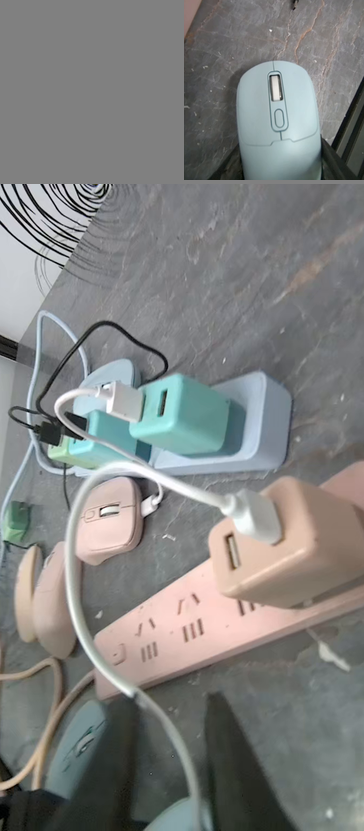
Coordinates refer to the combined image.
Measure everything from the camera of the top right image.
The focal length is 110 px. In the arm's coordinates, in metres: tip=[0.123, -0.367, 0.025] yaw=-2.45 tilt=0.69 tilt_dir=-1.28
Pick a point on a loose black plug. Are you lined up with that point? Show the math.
Loose black plug: at (296, 0)
Spot straight below the gripper: (276, 136)
Gap right in the image ≈ 0.023 m
Gap up in the image ≈ 0.143 m
Image right, in the arm's axes = (cos(yaw), sin(yaw)) = (cos(-2.45), sin(-2.45)) = (-0.770, -0.638)
Image up, in the arm's axes = (-sin(yaw), cos(yaw)) = (0.638, -0.770)
Move = gap right × image right + gap up × image up = 0.023 × (-0.770, -0.638) + 0.143 × (0.638, -0.770) = (0.074, -0.125) m
New position = tip + move = (0.123, -0.367) + (0.074, -0.125) = (0.197, -0.492) m
Distance to move = √(0.074² + (-0.125)²) = 0.145 m
Lined up (within 0.02 m)? 0.145 ≥ 0.02, so no
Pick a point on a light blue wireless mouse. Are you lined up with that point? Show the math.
Light blue wireless mouse: at (276, 116)
Spot straight below the gripper: (276, 136)
Gap right in the image ≈ -0.012 m
Gap up in the image ≈ 0.024 m
Image right, in the arm's axes = (cos(yaw), sin(yaw)) = (cos(-2.45), sin(-2.45)) = (-0.770, -0.638)
Image up, in the arm's axes = (-sin(yaw), cos(yaw)) = (0.638, -0.770)
Move = gap right × image right + gap up × image up = -0.012 × (-0.770, -0.638) + 0.024 × (0.638, -0.770) = (0.025, -0.011) m
New position = tip + move = (0.123, -0.367) + (0.025, -0.011) = (0.148, -0.378) m
Distance to move = √(0.025² + (-0.011)²) = 0.027 m
Lined up (within 0.02 m)? 0.027 ≥ 0.02, so no
